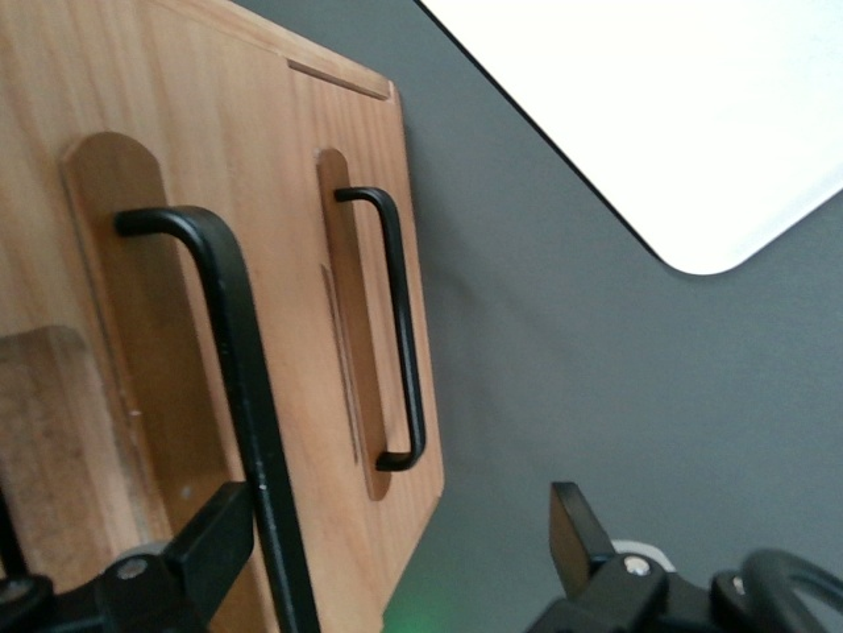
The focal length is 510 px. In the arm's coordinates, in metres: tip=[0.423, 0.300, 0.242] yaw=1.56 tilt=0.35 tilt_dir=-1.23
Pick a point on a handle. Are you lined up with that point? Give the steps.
Handle: pixel (393, 462)
Spot straight below the gripper: (525, 305)
Error right in the image ≈ -0.058 m
Error up in the image ≈ -0.072 m
Image right, in the arm's axes = (cos(yaw), sin(yaw)) = (cos(1.56), sin(1.56)) = (0.011, 1.000)
Image up, in the arm's axes = (-sin(yaw), cos(yaw)) = (-1.000, 0.011)
Move = error right × image right + error up × image up = -0.058 × (0.011, 1.000) + (-0.072) × (-1.000, 0.011) = (0.071, -0.059) m
Goal = tip + move = (0.423, 0.300) + (0.071, -0.059) = (0.494, 0.241) m
Distance to move = √(0.071² + (-0.059)²) = 0.092 m
Lined up (within 0.02 m)? 0.092 ≥ 0.02, so no
